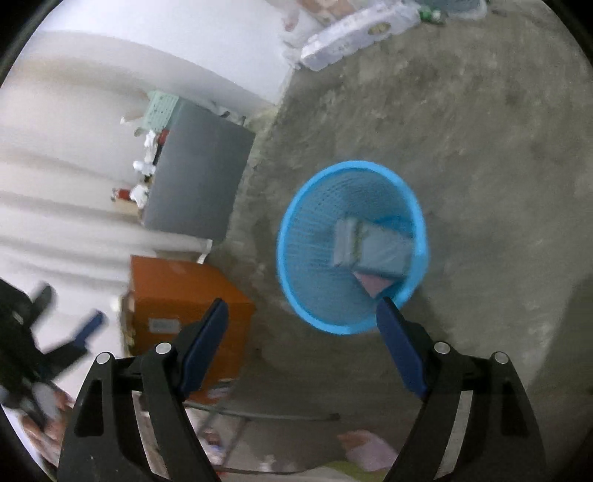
Measured from the camera, is the spot at <345, 142> farther than the spot at <450, 358>?
=> yep
What's the distance from my viewpoint to the spot at <470, 187>? I need it in centimeters. No need to be exact.
=> around 36 centimeters
The spot at <149, 284> and the spot at <266, 380>: which one is nearer to the camera?
=> the spot at <149, 284>
the spot at <365, 383> further than 110 centimeters from cam
=> nope
